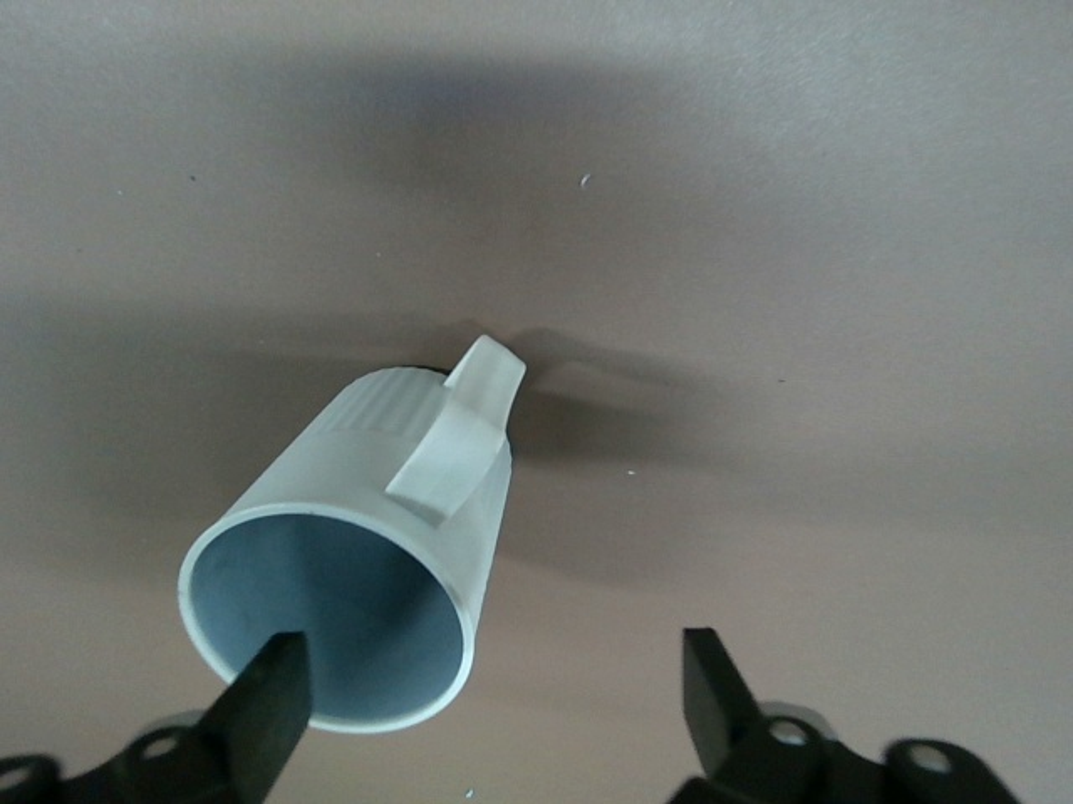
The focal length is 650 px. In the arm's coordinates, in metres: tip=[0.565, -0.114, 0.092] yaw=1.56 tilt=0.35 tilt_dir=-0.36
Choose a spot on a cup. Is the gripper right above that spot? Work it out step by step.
Cup: at (386, 461)
Going straight down, the gripper lands at: (543, 439)
Error right in the image: about -0.037 m
Error up in the image: about 0.031 m (as if seen from straight overhead; perspective puts the point's pixel below the landing spot)
Image right, in the arm's axes = (cos(yaw), sin(yaw)) = (cos(1.56), sin(1.56)) = (0.011, 1.000)
Image up, in the arm's axes = (-sin(yaw), cos(yaw)) = (-1.000, 0.011)
Move = error right * image right + error up * image up = -0.037 * (0.011, 1.000) + 0.031 * (-1.000, 0.011) = (-0.031, -0.037) m
Target = tip + move = (0.565, -0.114) + (-0.031, -0.037) = (0.534, -0.151) m
Length of the move = sqrt((-0.031)^2 + (-0.037)^2) = 0.048 m
Lined up (within 0.02 m)? 0.048 >= 0.02, so no
